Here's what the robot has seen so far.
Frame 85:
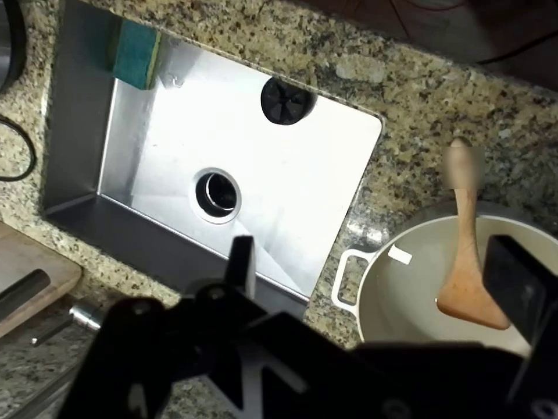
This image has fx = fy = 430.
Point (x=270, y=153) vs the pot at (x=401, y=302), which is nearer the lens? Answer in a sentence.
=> Point (x=270, y=153) and the pot at (x=401, y=302) differ in depth, and the closer of them is the pot at (x=401, y=302).
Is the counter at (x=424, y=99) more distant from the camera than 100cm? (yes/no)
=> No.
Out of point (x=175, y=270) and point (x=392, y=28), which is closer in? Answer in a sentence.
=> Between point (x=175, y=270) and point (x=392, y=28), the lens is nearest to point (x=175, y=270).
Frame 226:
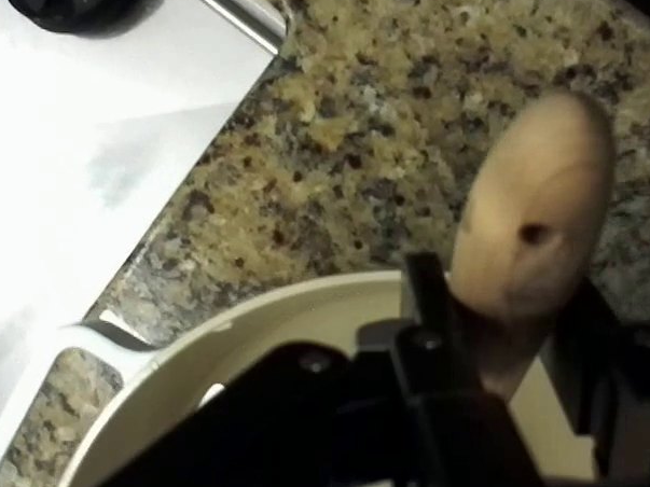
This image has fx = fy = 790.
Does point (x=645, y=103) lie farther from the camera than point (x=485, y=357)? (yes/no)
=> Yes.
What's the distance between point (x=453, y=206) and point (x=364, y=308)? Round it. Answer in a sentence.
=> Measured in 3D, the distance from point (x=453, y=206) to point (x=364, y=308) is 10cm.
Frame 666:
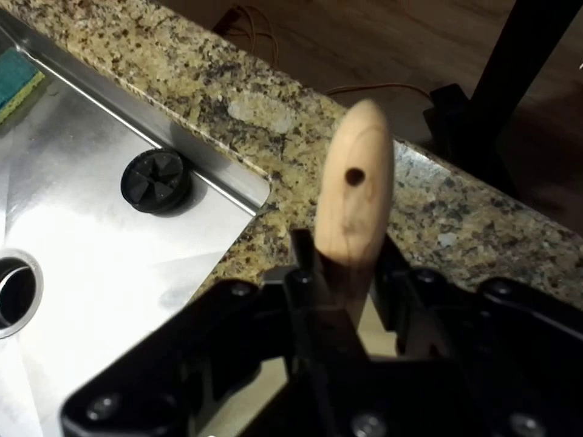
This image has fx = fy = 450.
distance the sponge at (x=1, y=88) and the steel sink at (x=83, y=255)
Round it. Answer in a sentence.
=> Measured in 3D, the distance from the sponge at (x=1, y=88) to the steel sink at (x=83, y=255) is 28cm.
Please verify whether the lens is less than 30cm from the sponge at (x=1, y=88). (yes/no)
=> No.
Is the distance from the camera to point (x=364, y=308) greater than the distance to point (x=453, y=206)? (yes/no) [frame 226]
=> No.
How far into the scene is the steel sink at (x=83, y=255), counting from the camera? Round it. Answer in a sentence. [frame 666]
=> The steel sink at (x=83, y=255) is at a depth of 54cm.
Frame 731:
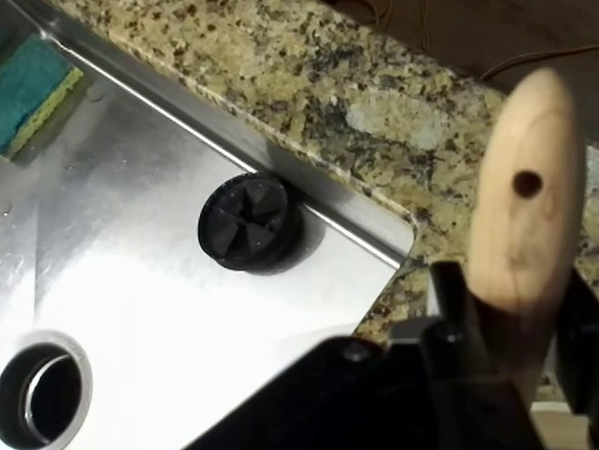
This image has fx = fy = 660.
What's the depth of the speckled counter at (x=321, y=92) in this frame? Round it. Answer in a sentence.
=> The speckled counter at (x=321, y=92) sits 40cm from the camera.
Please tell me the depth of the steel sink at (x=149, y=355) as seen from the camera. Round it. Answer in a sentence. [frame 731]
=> The steel sink at (x=149, y=355) sits 58cm from the camera.
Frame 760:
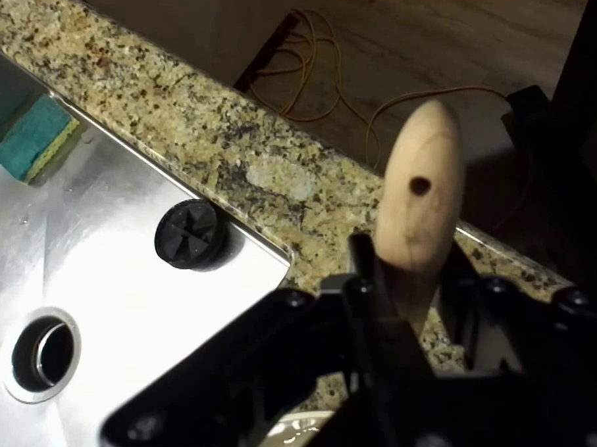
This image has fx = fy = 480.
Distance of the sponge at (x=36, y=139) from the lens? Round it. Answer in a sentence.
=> The distance from the camera to the sponge at (x=36, y=139) is 67cm.
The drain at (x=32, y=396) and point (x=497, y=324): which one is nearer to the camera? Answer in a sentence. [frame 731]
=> Comparing how far the drain at (x=32, y=396) and point (x=497, y=324) are from the camera, the nearer is point (x=497, y=324).
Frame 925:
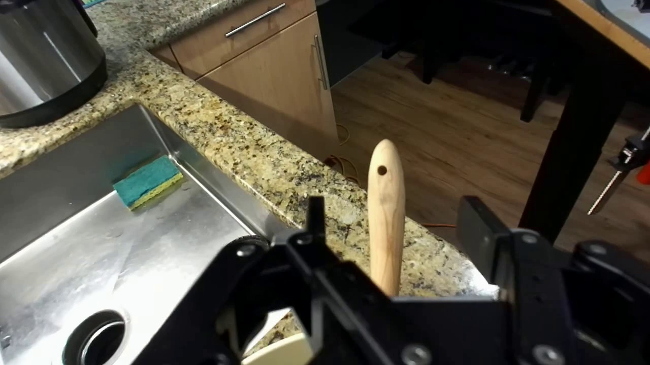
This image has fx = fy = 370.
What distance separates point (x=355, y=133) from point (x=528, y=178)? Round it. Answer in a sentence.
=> Going straight from point (x=355, y=133) to point (x=528, y=178) covers 75cm.
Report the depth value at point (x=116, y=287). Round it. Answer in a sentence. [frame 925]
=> Point (x=116, y=287) sits 59cm from the camera.
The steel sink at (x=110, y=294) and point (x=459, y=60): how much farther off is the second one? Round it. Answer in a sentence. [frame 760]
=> Subtracting the depth of the steel sink at (x=110, y=294) from that of point (x=459, y=60) gives 68cm.
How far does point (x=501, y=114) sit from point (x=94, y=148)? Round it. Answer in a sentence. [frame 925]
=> From point (x=94, y=148) to point (x=501, y=114) it is 158cm.
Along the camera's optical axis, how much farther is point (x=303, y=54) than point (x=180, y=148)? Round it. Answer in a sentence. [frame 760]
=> Point (x=303, y=54) is farther from the camera than point (x=180, y=148) by 99cm.
